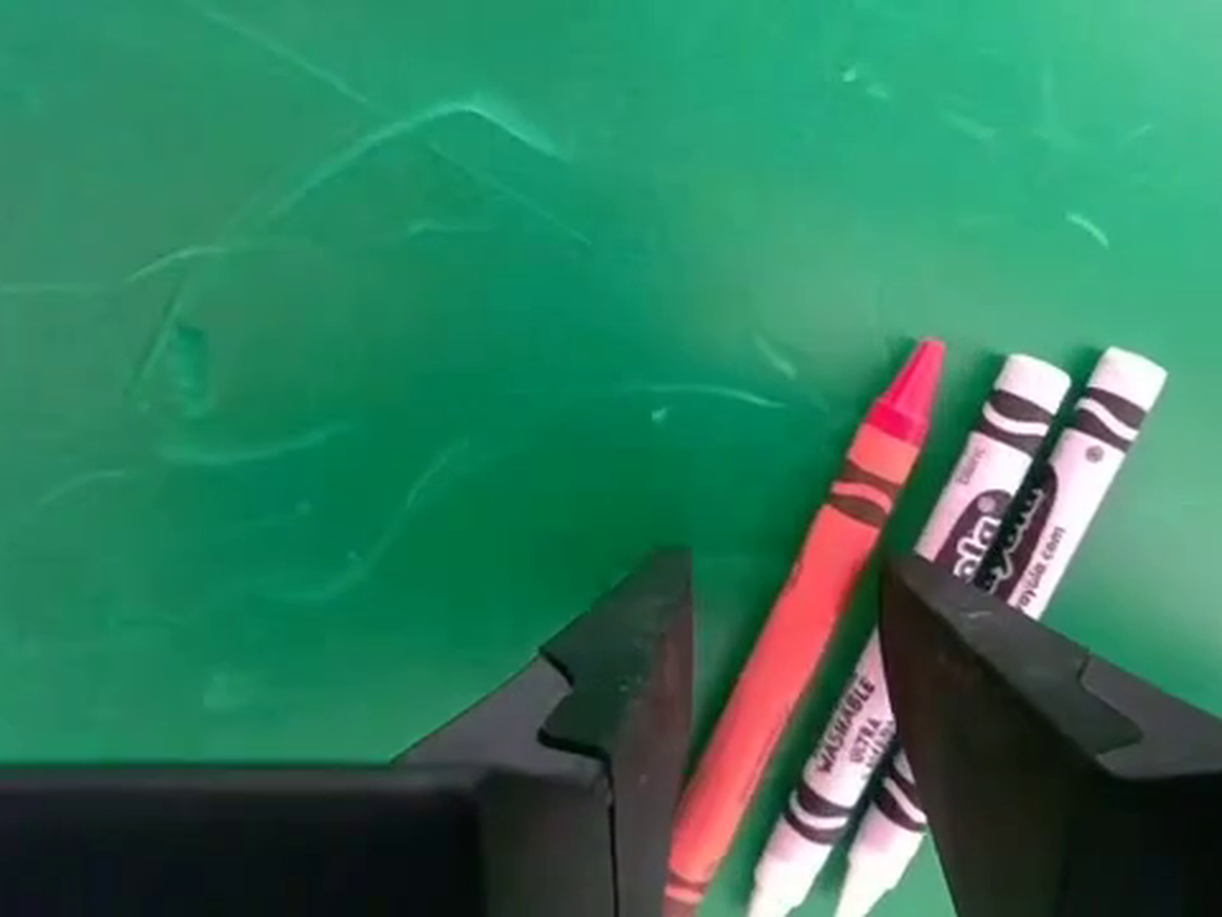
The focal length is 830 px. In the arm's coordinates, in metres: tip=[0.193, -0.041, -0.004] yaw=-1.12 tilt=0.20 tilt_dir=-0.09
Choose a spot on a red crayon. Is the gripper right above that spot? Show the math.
Red crayon: pixel (810, 612)
Where the gripper would land: (804, 586)
Error right in the picture ≈ 0.000 m
Error up in the picture ≈ -0.004 m
Picture right, in the arm's axes = (cos(yaw), sin(yaw)) = (cos(-1.12), sin(-1.12)) = (0.436, -0.900)
Picture up, in the arm's axes = (-sin(yaw), cos(yaw)) = (0.900, 0.436)
Move = error right * picture right + error up * picture up = 0.000 * (0.436, -0.900) + (-0.004) * (0.900, 0.436) = (-0.004, -0.002) m
Goal = tip + move = (0.193, -0.041) + (-0.004, -0.002) = (0.189, -0.043) m
Distance to move = sqrt((-0.004)^2 + (-0.002)^2) = 0.004 m
Lined up (within 0.02 m)? 0.004 < 0.02, so yes
